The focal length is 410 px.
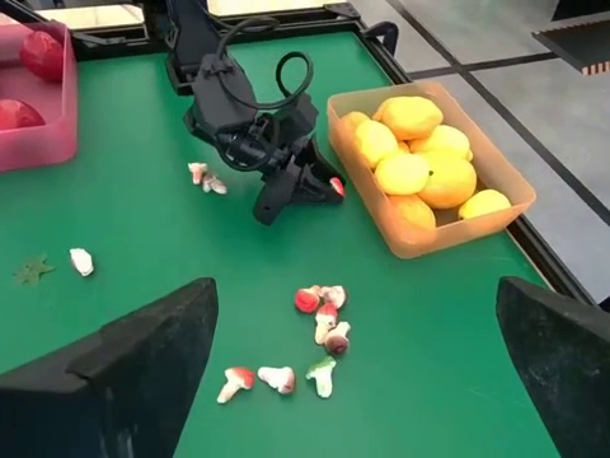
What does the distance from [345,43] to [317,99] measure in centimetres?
19.4

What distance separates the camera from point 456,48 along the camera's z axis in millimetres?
2597

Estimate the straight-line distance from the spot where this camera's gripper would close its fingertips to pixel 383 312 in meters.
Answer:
0.36

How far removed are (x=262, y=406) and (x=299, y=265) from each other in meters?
0.16

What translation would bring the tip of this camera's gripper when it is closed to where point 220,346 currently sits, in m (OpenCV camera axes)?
(-0.100, 0.101, 0.316)

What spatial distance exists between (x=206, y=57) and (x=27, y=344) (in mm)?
334

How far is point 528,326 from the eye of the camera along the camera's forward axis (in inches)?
3.56

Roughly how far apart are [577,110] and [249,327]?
8.336ft

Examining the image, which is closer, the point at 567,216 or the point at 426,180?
the point at 426,180

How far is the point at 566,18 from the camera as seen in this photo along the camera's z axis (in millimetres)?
2898

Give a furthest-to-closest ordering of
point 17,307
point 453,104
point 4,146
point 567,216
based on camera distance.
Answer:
point 567,216
point 453,104
point 4,146
point 17,307

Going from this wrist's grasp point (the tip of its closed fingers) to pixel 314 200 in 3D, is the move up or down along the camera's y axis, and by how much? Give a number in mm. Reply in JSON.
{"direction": "up", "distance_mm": 55}

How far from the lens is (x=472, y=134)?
0.57 metres

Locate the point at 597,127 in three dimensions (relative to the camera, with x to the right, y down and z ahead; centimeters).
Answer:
(158.4, -54.6, 217.3)

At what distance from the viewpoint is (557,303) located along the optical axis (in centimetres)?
8.5

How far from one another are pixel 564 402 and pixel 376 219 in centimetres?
44.1

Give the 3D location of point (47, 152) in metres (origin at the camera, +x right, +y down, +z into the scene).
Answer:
(-0.333, -0.100, 0.547)

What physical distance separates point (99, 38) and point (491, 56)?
250.7 cm

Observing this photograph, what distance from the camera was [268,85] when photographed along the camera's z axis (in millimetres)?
706

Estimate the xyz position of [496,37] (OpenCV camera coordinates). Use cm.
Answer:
(128.2, -128.2, 272.1)

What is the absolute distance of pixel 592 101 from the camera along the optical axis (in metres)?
2.33

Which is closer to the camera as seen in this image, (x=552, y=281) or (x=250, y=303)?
(x=250, y=303)

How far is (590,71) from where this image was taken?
2.50 m

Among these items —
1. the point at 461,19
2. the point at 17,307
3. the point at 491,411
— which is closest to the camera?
the point at 491,411

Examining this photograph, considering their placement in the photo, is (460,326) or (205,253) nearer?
(460,326)

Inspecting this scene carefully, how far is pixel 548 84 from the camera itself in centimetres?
240.6

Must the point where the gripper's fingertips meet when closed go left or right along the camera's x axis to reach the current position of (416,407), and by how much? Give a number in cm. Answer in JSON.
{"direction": "right", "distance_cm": 9.3}
